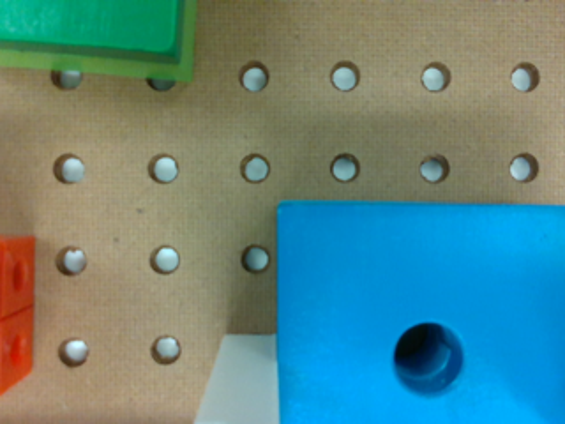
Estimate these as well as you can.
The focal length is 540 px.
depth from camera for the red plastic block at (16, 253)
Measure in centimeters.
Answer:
13.9 cm
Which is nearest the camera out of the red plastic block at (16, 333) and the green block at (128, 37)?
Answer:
the green block
